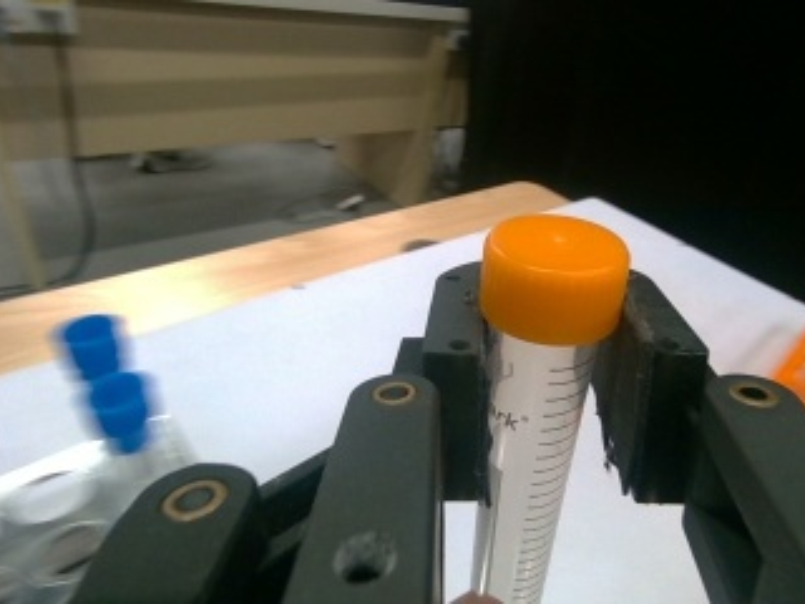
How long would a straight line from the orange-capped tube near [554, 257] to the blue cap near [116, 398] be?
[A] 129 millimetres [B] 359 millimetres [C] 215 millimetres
A
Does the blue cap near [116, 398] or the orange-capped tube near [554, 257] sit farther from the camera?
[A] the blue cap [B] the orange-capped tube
A
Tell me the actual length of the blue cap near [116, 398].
20 millimetres
